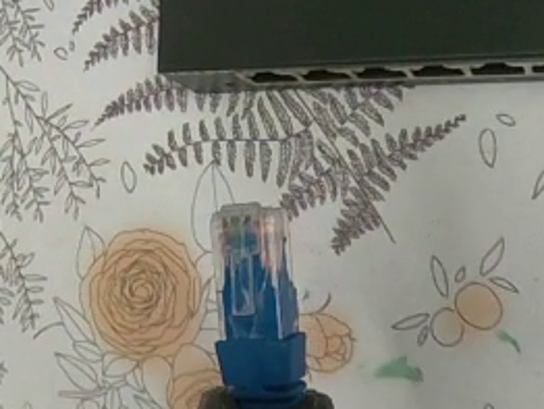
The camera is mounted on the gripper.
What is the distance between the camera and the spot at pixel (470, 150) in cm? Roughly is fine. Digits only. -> 22
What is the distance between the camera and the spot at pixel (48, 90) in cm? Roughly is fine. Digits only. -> 26
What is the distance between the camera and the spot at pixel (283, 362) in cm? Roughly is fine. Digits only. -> 13
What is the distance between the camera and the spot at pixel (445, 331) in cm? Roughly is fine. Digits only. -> 21
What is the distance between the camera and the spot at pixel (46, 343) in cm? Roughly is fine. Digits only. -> 25
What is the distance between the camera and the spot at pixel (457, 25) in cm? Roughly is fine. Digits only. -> 20
